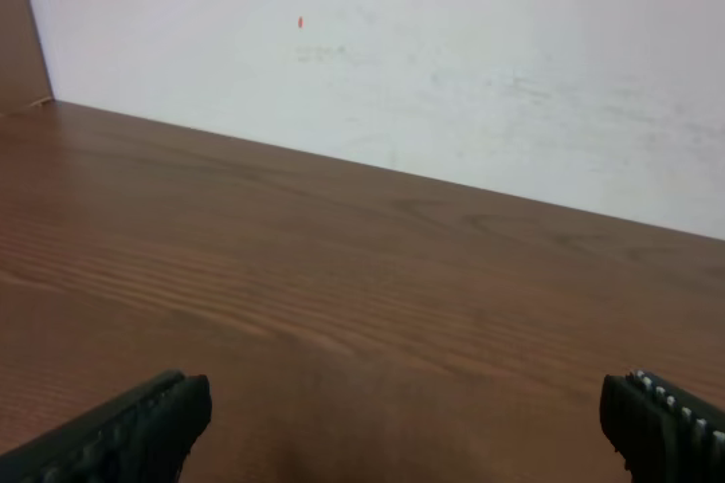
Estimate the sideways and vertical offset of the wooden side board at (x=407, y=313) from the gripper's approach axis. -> 0.001m to the left and 0.153m down
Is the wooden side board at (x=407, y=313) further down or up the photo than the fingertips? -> up
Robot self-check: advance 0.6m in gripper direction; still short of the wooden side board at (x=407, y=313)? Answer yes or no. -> no
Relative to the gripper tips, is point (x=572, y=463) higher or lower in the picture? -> lower
